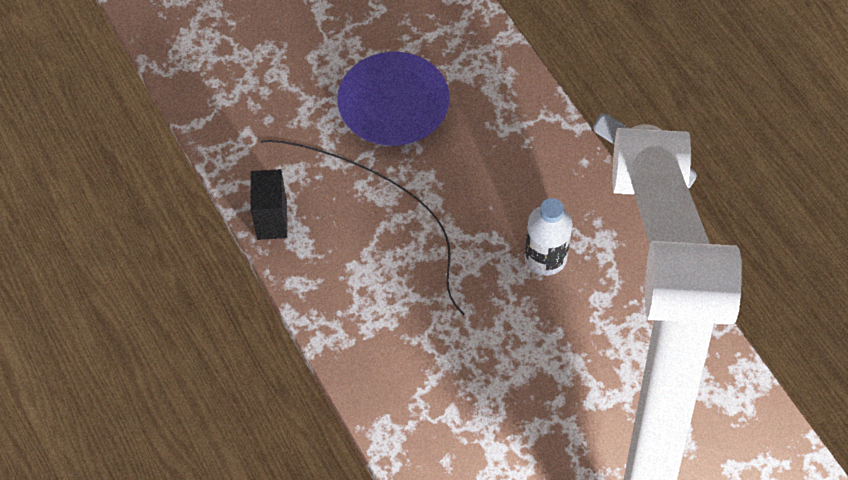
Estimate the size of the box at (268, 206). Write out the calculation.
Real size ≈ 9.8 cm
Edges: (267, 170), (270, 238)
Size in the image = √((270 − 267)² + (238 − 170)²) = 68 px
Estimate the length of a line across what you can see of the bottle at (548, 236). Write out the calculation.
Real size ≈ 5.5 cm
Edges: (527, 234), (569, 238)
Size in the image = √((569 − 527)² + (238 − 234)²) = 42 px
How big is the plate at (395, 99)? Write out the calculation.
Real size ≈ 16.2 cm
Edges: (337, 99), (449, 99)
Size in the image = 449 − 337 = 112 px
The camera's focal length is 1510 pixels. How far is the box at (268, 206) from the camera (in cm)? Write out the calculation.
Distance from the camera = focal length × real size ÷ size in the image = 1510 × 9.8 ÷ 68 = 217.6 cm
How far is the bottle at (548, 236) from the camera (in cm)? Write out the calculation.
Distance from the camera = focal length × real size ÷ size in the image = 1510 × 5.5 ÷ 42 = 197.7 cm
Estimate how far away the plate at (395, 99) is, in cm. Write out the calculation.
Distance from the camera = focal length × real size ÷ size in the image = 1510 × 16.2 ÷ 112 = 218.4 cm
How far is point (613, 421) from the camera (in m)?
1.962
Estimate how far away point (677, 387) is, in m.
1.463
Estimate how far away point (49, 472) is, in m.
2.814
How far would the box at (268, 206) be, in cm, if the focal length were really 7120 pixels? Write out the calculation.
Distance from the camera = focal length × real size ÷ size in the image = 7120 × 9.8 ÷ 68 = 1026.1 cm
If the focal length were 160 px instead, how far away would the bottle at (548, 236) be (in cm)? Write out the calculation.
Distance from the camera = focal length × real size ÷ size in the image = 160 × 5.5 ÷ 42 = 21.0 cm
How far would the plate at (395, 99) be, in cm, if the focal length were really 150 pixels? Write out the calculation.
Distance from the camera = focal length × real size ÷ size in the image = 150 × 16.2 ÷ 112 = 21.7 cm
